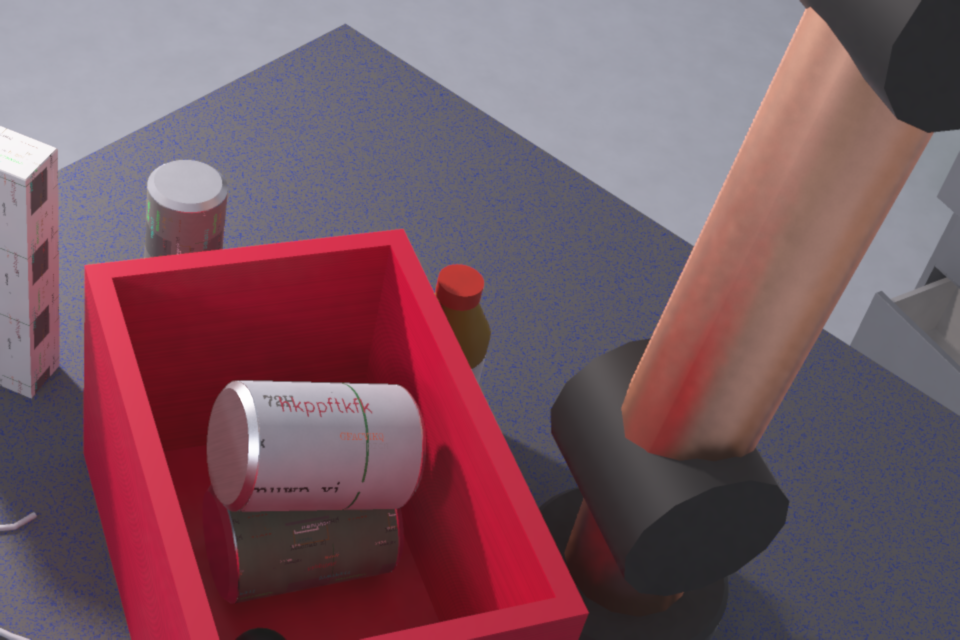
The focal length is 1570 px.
From the viewpoint of this photo, the can located at (315,446) is 88 cm away.
Seen from the camera, pixel (214,524) lies at a depth of 96 cm.
The distance between the lens and pixel (779,391) is 86 cm.
The picture puts pixel (335,353) at a depth of 104 cm.
Pixel (442,354) appears at a camera distance of 93 cm.
The distance between the camera and pixel (723,90) comes out to 304 cm.
